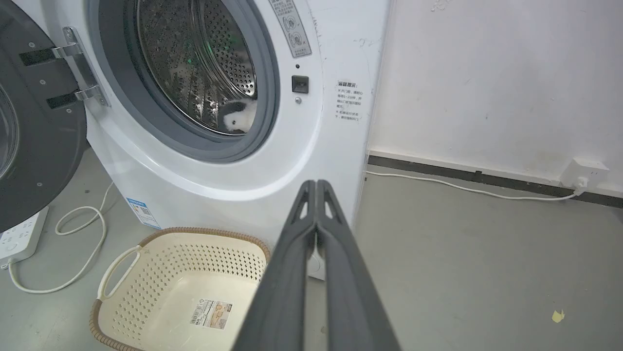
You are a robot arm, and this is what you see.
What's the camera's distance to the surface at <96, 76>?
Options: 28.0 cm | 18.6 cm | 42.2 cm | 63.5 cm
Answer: 42.2 cm
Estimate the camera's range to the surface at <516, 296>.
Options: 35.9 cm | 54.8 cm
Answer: 54.8 cm
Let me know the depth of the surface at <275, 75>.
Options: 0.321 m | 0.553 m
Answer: 0.321 m
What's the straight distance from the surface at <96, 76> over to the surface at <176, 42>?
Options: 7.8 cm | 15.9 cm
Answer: 15.9 cm
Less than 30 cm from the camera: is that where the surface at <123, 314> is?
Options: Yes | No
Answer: No
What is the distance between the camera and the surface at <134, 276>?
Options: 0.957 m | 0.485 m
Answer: 0.485 m
